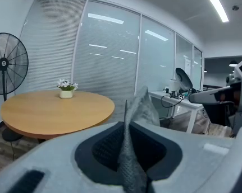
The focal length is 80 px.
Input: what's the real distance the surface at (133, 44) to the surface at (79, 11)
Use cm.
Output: Looks like 114 cm.
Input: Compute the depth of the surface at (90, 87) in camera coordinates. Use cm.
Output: It's about 131 cm away.
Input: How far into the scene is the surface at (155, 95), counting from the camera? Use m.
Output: 1.51 m or so.
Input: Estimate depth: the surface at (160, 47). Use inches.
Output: Approximately 61 in.
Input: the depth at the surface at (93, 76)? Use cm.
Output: Depth: 128 cm.
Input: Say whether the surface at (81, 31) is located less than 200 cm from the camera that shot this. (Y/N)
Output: Y.
